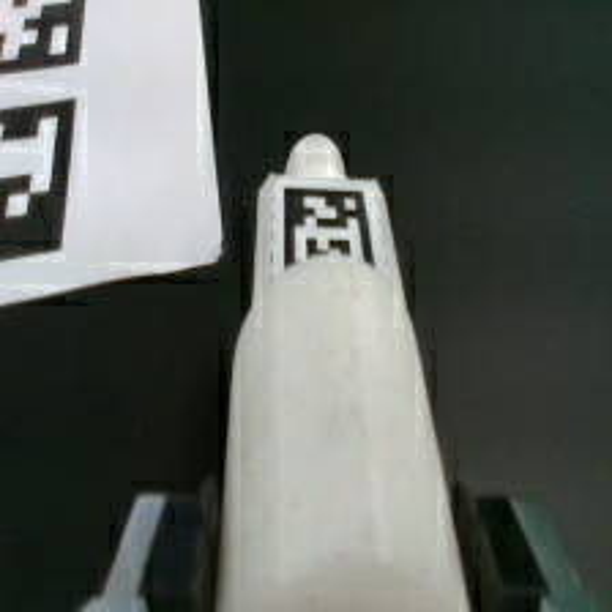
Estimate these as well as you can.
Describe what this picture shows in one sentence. A long whitish object with a rounded tip extends over a dark surface, with part of a white sheet bearing black-and-white patterns at the upper left and blurry gripper parts at the bottom.
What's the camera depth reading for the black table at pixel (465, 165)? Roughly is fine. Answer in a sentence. That's 17 centimetres.
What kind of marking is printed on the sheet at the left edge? It has black-and-white square patterns that look like fiducial markers.
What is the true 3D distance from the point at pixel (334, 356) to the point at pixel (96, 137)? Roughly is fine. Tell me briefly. Roughly 13 centimetres in a straight line.
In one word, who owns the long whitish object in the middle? Unknown
